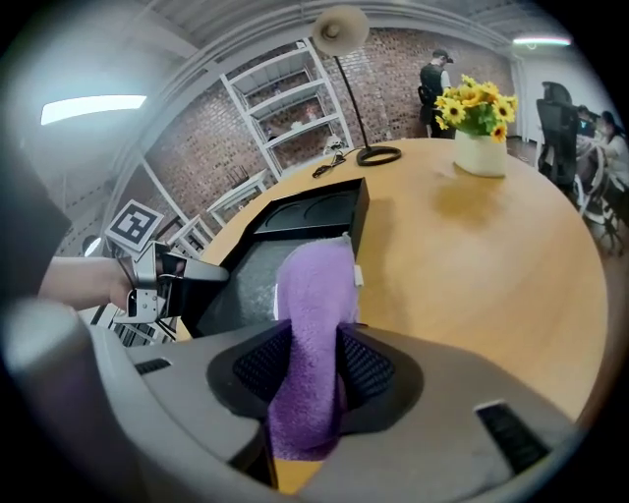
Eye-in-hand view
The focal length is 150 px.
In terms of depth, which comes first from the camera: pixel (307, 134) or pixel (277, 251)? pixel (277, 251)
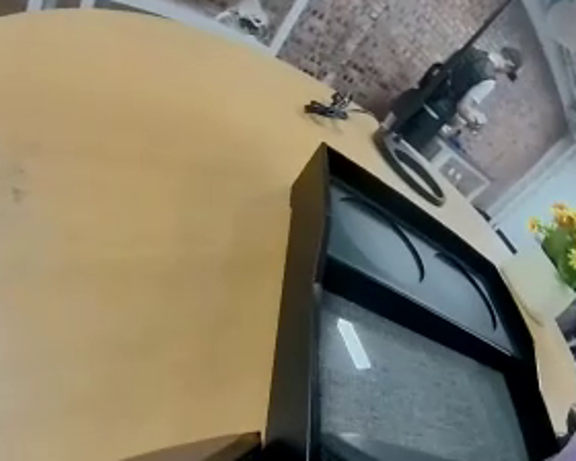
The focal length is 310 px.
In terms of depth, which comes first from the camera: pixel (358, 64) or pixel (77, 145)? pixel (77, 145)
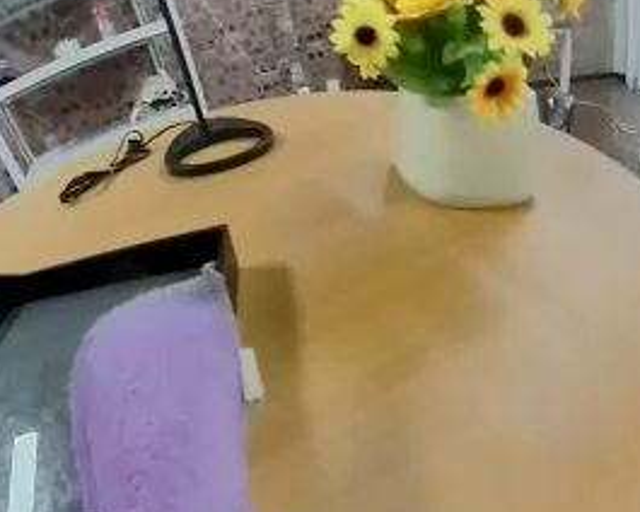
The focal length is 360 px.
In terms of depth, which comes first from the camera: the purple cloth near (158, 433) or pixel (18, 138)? the purple cloth near (158, 433)
